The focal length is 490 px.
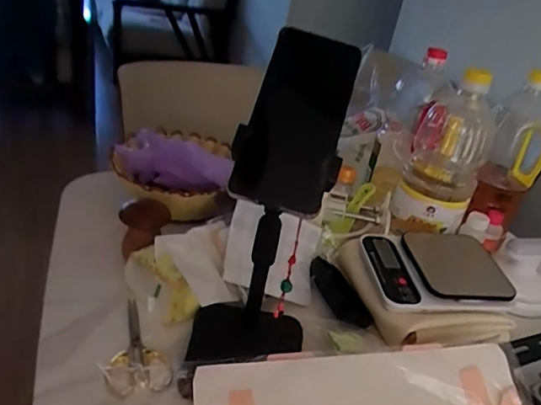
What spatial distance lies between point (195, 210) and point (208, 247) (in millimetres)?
127

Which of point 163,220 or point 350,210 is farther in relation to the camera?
point 350,210

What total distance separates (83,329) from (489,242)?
56.6cm

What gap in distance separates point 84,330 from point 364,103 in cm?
100.7

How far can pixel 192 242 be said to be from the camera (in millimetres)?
557

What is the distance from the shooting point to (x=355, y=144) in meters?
1.22

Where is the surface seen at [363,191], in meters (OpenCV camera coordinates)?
(0.139, -0.016, 0.729)

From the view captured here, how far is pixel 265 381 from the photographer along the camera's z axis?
0.45m

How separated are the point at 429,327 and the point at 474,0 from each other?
56.24 inches

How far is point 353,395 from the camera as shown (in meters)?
0.46

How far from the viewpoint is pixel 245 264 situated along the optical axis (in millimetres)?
557

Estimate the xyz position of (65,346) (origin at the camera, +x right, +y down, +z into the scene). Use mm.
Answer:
(-209, 147, 495)

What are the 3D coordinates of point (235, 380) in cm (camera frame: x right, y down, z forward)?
(-3.2, 16.2, 44.4)

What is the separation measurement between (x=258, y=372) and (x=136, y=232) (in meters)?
0.23

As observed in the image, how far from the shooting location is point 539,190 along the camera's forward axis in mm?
1112

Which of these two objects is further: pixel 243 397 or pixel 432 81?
pixel 432 81

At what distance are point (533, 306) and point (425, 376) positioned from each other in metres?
0.28

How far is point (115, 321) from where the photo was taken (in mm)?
530

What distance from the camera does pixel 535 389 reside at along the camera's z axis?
0.55 metres

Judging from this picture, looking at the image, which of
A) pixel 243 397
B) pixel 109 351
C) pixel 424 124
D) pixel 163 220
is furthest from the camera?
pixel 424 124

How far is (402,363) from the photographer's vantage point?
488mm

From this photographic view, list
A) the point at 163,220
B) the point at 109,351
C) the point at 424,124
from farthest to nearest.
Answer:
the point at 424,124
the point at 163,220
the point at 109,351

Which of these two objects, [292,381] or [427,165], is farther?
[427,165]
